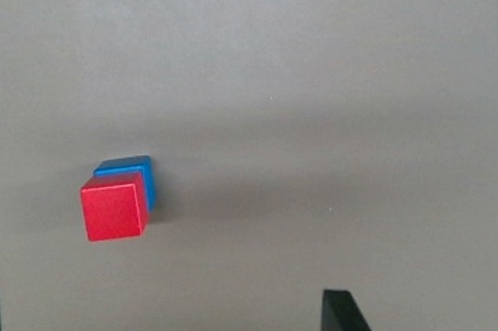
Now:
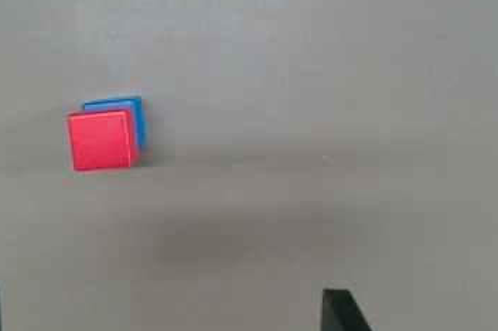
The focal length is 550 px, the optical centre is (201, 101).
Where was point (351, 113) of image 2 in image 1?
[356, 166]
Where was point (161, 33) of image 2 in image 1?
[168, 94]
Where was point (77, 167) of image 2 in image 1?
[90, 237]
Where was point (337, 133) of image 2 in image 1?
[342, 185]
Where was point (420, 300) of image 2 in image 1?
out of view
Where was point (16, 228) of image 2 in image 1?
[33, 284]
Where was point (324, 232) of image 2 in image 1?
[333, 281]
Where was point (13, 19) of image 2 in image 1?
[23, 84]
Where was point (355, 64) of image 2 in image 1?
[358, 118]
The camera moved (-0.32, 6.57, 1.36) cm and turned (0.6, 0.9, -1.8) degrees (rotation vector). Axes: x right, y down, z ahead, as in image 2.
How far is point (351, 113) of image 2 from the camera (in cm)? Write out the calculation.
Same point in image 1: (356, 166)
Lens distortion: small
With the camera's turn undone = (356, 166) rotated by (-0.6, -0.9, 1.8) degrees = (345, 176)
Parallax in y = 176 − 113 = 63 px
Pixels from centre = 176 − 101 = 75 px
Depth = (focal length × move down − pixels from centre × move ahead) / parallax = (550 × 6.57 − 75 × 1.36) / 63 = (3613.5 − 102) / 63 = 3511.5 / 63 = 55.7 cm
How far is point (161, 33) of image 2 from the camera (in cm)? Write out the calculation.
Same point in image 1: (168, 94)
Lens distortion: small
With the camera's turn undone = (168, 94) rotated by (-0.6, -0.9, 1.8) degrees = (159, 99)
Parallax in y = 99 − 33 = 66 px
Pixels from centre = 99 − 101 = -2 px
Depth = (focal length × move down − pixels from centre × move ahead) / parallax = (550 × 6.57 − (-2) × 1.36) / 66 = (3613.5 − (-2.72)) / 66 = 3616.22 / 66 = 54.8 cm
